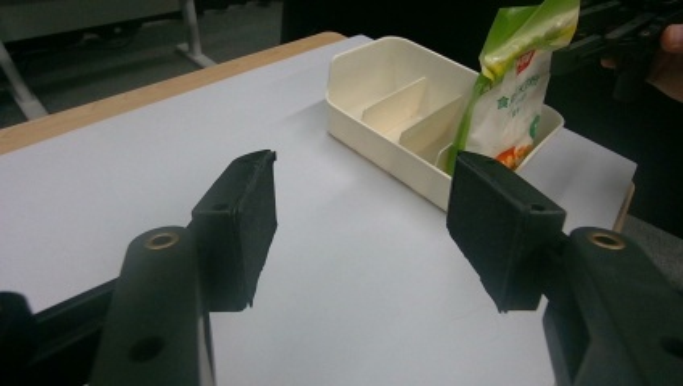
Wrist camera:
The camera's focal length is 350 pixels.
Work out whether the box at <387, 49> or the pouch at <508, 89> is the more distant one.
box
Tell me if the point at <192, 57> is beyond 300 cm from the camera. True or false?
false
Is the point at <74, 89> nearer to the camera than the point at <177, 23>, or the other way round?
point at <74, 89>
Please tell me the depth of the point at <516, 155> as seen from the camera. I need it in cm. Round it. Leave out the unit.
36
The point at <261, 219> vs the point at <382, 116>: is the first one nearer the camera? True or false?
true
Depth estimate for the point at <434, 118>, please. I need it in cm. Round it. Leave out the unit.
41
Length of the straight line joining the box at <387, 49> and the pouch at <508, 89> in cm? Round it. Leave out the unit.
20
